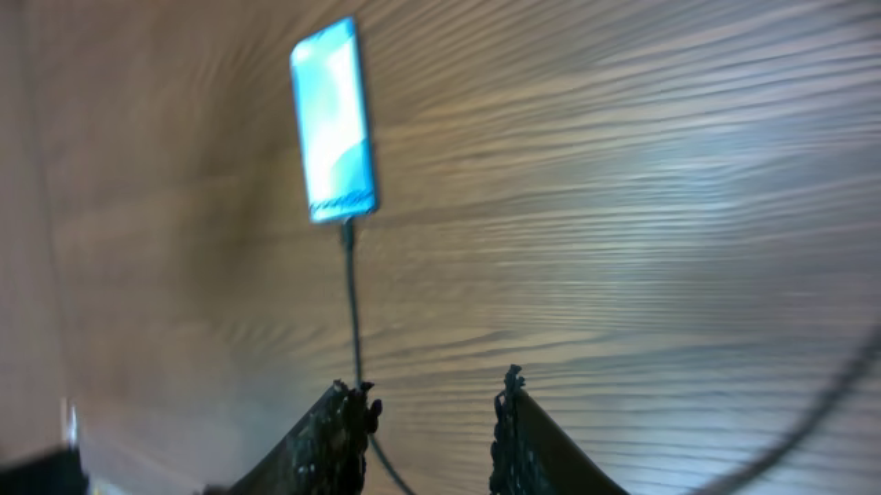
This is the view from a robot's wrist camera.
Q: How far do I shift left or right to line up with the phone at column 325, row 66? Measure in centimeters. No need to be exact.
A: 9 to the left
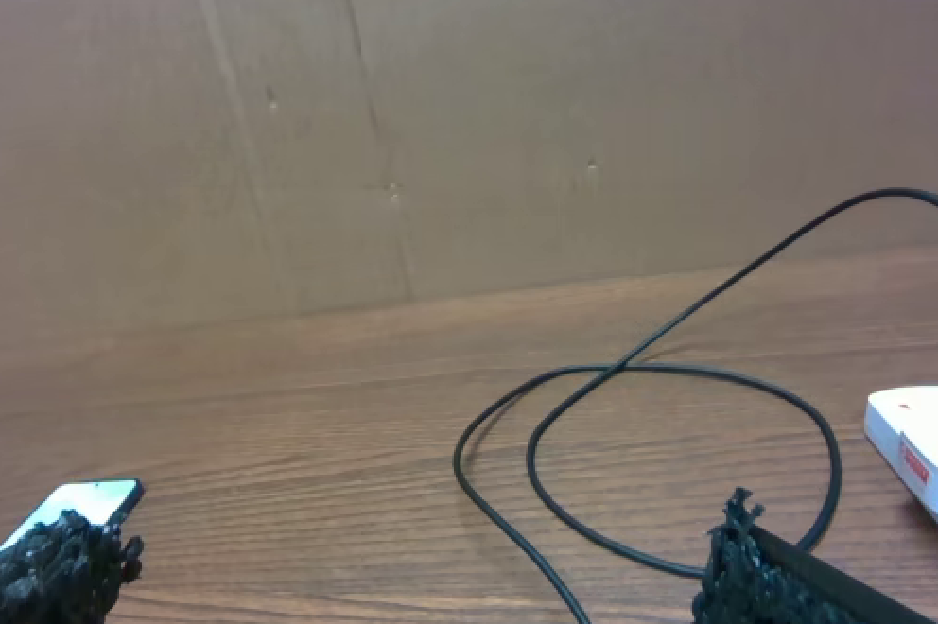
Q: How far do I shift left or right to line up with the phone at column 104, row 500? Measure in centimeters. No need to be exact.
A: 22 to the left
